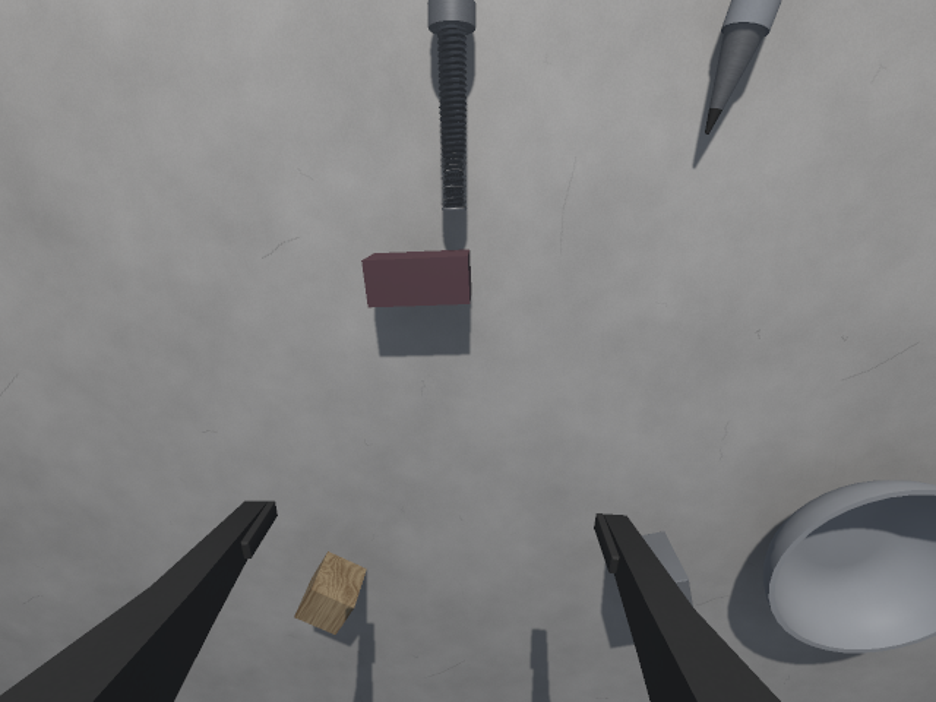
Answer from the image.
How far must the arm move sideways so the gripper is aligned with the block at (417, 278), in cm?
left by 1.5
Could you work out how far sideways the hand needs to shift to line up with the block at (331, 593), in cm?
left by 7.6
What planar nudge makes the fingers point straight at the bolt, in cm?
right by 0.1 and up by 14.1
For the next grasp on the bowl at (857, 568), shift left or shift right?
right
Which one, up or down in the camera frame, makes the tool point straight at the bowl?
down
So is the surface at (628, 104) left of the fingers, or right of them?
right
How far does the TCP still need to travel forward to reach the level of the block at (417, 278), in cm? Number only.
8.8
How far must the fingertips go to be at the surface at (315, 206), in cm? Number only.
15.3
